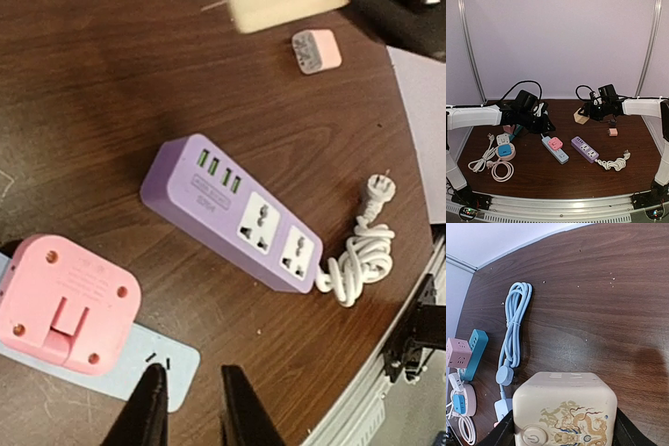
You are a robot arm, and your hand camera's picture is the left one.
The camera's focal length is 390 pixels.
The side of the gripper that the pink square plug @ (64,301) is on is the left.
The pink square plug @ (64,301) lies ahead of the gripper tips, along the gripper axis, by 6.3cm.
